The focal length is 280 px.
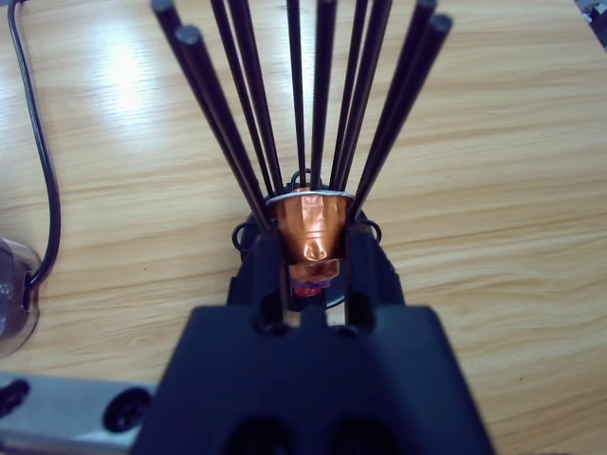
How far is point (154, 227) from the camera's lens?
24.0 centimetres

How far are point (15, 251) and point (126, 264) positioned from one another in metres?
0.080

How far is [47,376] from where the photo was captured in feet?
0.673

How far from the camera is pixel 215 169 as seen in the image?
0.845 ft

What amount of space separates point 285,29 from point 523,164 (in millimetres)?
282

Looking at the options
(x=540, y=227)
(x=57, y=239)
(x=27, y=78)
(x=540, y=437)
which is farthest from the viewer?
(x=27, y=78)

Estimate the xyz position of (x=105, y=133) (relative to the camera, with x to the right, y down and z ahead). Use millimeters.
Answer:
(-195, -102, 264)

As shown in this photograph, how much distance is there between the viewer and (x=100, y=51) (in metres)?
0.291

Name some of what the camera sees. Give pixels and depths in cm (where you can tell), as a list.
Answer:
- black cable [46,172]
- orange capsule [309,222]: 10.4 cm

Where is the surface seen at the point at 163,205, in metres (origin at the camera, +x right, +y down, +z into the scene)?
(-0.129, -0.031, 0.246)

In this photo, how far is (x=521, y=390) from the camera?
21.4cm

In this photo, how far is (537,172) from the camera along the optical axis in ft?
0.879

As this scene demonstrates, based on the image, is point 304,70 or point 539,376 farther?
point 304,70

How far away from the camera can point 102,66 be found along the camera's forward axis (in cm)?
28.5

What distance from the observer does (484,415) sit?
20.8cm

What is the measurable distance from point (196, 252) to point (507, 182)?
0.949 ft

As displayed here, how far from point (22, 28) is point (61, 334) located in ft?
1.172

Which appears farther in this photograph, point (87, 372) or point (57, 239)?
point (57, 239)
